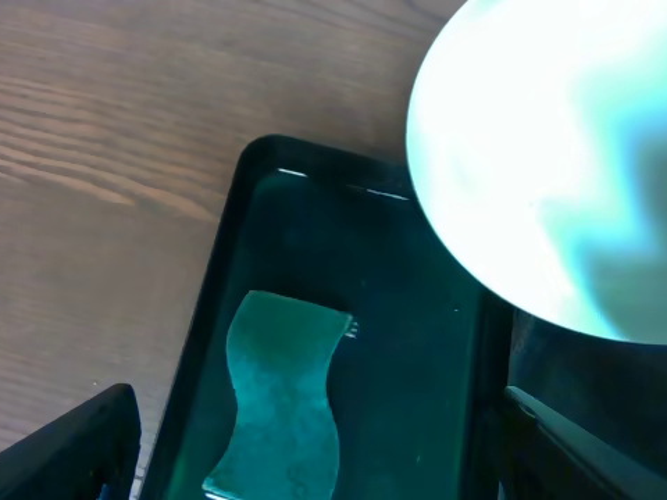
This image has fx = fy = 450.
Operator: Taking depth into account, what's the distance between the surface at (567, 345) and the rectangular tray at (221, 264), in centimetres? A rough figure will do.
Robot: 24 cm
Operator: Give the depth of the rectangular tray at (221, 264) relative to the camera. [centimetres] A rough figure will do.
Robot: 29 cm
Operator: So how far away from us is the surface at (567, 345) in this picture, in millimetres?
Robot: 316 mm
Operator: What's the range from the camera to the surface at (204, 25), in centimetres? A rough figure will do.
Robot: 36 cm
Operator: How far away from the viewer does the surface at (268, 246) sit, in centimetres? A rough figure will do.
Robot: 31 cm
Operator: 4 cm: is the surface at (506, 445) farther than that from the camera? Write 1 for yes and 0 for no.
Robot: 1
